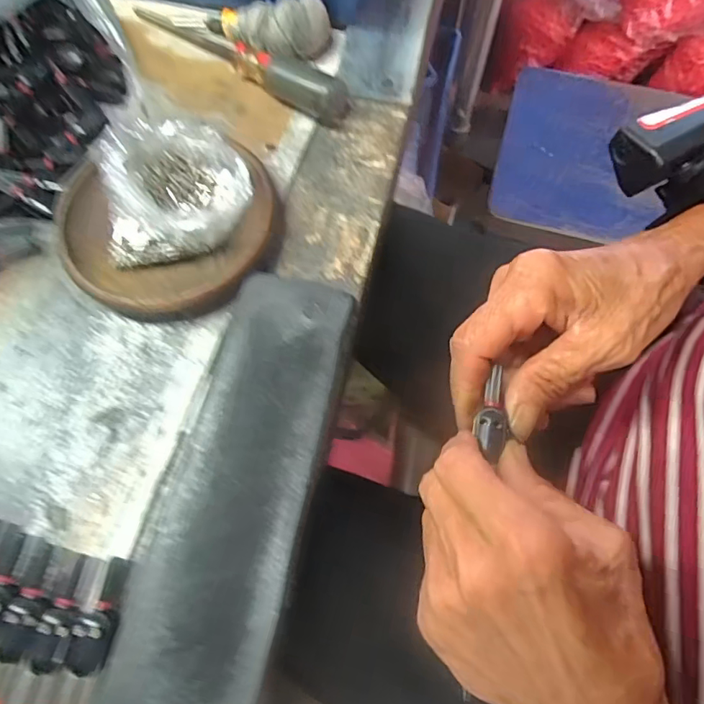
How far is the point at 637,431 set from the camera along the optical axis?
262mm

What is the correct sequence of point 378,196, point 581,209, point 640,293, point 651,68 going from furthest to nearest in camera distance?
point 651,68, point 581,209, point 378,196, point 640,293

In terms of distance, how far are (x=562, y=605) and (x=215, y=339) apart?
19.0cm

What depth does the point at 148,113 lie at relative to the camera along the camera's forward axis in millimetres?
317

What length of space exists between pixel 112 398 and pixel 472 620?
0.19 metres

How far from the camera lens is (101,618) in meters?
0.20

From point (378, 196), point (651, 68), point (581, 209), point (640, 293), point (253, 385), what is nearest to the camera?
point (640, 293)

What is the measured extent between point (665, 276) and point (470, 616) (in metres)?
0.16

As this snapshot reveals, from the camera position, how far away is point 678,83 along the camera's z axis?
102.7 centimetres

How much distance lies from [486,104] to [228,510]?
1.22 m

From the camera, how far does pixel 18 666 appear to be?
19.8 cm

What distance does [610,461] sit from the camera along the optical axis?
10.69 inches

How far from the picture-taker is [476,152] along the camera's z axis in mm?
1012

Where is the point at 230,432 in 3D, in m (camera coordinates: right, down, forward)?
(-0.056, 0.037, 0.229)

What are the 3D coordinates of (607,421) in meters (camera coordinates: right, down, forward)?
(0.148, 0.040, 0.289)

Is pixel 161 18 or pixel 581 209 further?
pixel 581 209

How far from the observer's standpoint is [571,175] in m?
0.94

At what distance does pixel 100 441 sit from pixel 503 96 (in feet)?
3.97

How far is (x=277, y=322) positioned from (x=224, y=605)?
0.419 ft

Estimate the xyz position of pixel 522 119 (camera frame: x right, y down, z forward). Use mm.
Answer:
(334, -455, 979)

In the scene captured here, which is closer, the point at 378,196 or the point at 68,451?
the point at 68,451

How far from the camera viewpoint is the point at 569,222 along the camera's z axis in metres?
0.91

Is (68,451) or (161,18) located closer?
(68,451)
